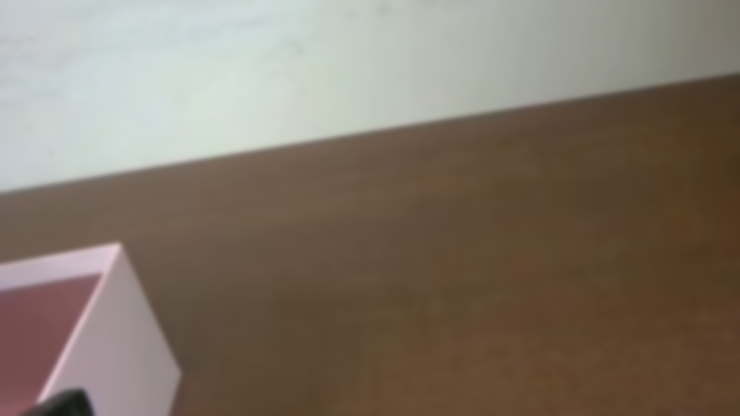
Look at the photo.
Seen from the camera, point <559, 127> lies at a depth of 559mm.
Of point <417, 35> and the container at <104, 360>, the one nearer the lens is the container at <104, 360>.
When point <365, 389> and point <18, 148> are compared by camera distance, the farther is point <18, 148>.
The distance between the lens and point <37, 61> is 602mm.
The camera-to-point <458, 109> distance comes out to 619mm.
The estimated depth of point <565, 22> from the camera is 572mm.
